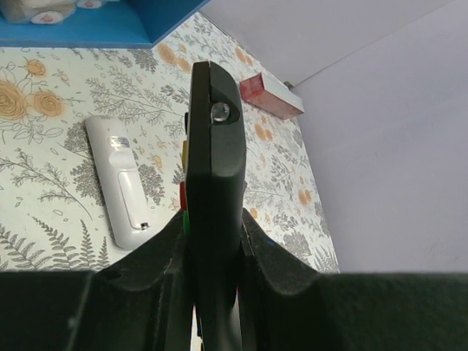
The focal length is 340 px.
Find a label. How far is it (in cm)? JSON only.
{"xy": [49, 17], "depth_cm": 33.5}
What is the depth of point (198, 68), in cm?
9.8
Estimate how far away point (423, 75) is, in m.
0.81
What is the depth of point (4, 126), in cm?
28.7
